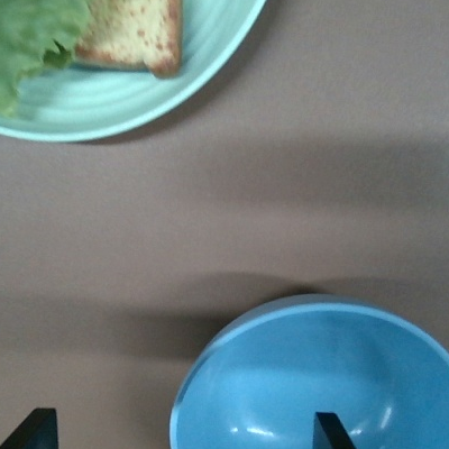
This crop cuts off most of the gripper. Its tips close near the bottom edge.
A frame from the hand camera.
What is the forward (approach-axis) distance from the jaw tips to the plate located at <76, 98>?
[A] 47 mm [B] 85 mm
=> A
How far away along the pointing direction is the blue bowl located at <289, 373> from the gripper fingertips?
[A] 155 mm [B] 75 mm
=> B
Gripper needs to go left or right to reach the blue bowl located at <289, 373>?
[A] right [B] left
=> A
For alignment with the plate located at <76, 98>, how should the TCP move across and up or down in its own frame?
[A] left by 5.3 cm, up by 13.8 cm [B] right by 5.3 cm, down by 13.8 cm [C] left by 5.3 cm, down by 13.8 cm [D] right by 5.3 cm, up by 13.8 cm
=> A
